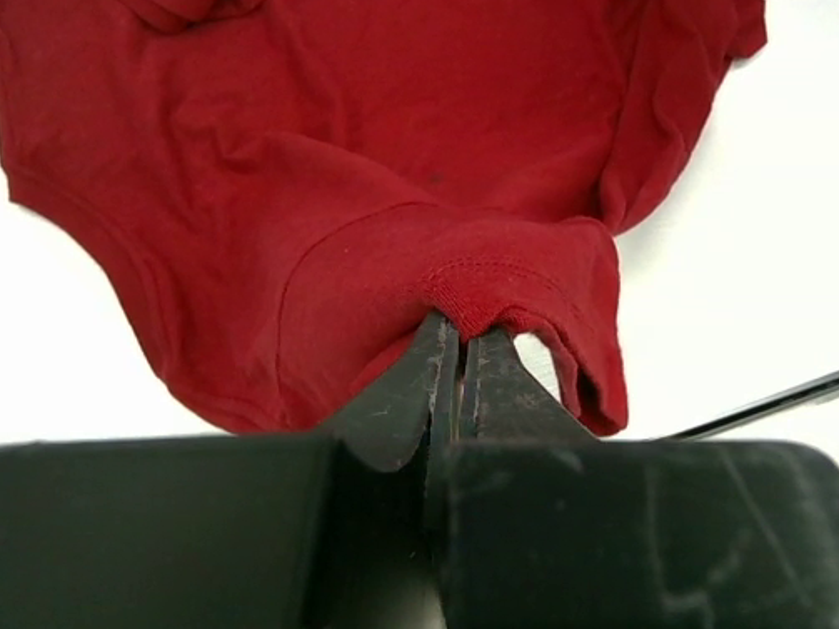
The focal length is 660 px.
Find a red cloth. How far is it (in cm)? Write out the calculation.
Position in the image: (321, 120)
Opposite edges: (0, 139), (696, 139)
Size in pixels = 696 - 0 = 696 px
True size: about 47.0 cm
Depth = focal length * true size / size in pixels = 660 * 47.0 / 696 = 44.6 cm
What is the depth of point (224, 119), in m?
0.442
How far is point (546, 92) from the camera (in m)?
0.498
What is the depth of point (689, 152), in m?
0.488
